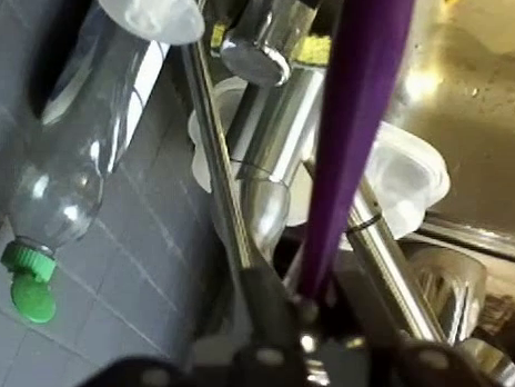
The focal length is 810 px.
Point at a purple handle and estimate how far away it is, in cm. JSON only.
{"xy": [375, 18], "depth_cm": 13.6}
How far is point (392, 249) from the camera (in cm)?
57.8
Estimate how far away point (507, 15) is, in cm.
67.7
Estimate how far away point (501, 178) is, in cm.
80.3
